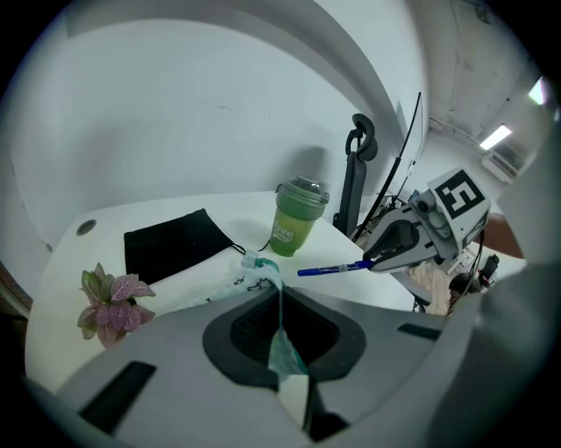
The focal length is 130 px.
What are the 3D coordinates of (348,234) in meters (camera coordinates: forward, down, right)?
(0.524, 0.046, 0.287)

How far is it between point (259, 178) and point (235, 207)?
24.2 cm

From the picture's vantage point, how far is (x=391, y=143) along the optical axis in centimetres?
120.2

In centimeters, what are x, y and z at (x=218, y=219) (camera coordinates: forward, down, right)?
(31.4, -1.0, -15.5)

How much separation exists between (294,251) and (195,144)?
0.437m

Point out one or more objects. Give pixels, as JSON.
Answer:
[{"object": "pen", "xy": [335, 269]}]

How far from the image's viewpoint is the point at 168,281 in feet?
0.516

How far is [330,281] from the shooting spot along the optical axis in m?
0.239

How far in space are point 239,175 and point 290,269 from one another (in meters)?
0.418

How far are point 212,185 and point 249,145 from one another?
20.6 cm

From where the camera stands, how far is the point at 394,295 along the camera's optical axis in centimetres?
23.0

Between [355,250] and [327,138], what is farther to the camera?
[327,138]

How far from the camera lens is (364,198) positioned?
1576 mm

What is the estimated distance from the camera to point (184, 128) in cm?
29.6

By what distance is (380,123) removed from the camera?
0.850 metres

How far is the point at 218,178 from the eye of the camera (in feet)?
1.484

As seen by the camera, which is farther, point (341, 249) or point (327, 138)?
point (327, 138)
